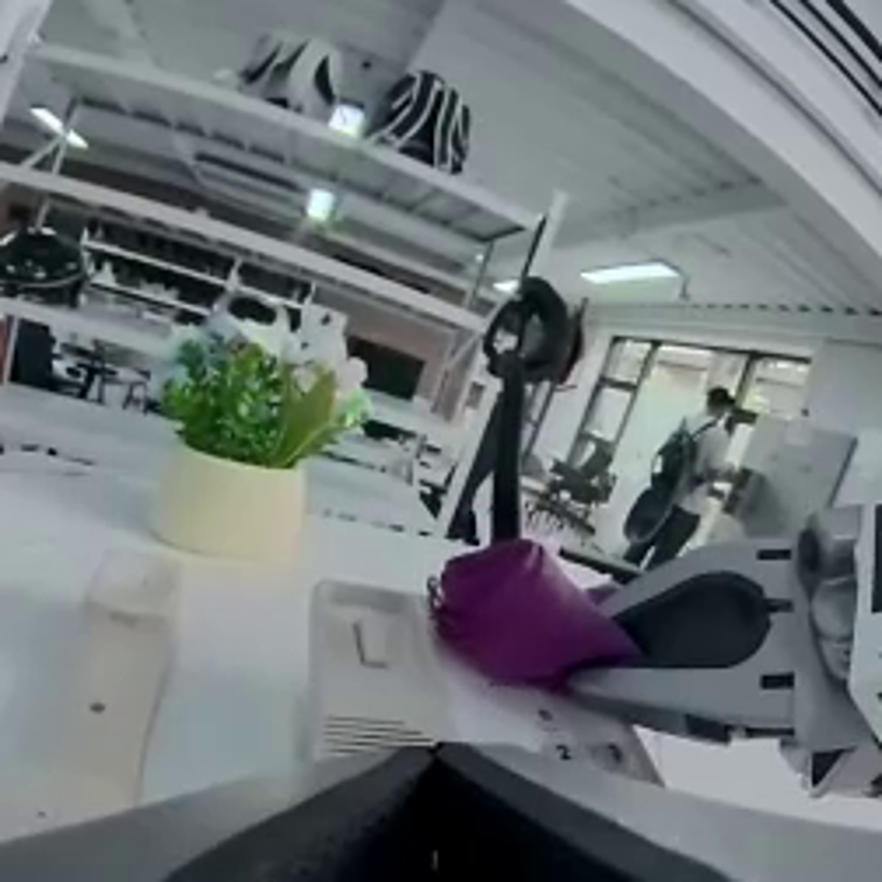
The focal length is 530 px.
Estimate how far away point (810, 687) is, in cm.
16.2
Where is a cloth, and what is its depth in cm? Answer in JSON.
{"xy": [523, 614], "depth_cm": 22.9}
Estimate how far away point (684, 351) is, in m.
4.330
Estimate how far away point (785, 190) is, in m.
2.015
